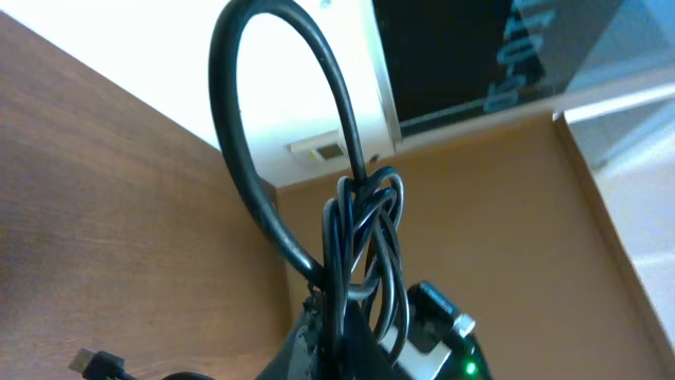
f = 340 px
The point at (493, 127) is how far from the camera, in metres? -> 0.919 metres
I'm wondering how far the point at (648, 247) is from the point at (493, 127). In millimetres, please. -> 1308 millimetres
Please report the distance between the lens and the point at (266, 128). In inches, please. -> 28.0 inches
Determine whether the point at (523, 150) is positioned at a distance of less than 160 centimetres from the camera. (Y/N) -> Y
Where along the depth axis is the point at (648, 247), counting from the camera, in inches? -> 62.5 inches
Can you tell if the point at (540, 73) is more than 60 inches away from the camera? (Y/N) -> N
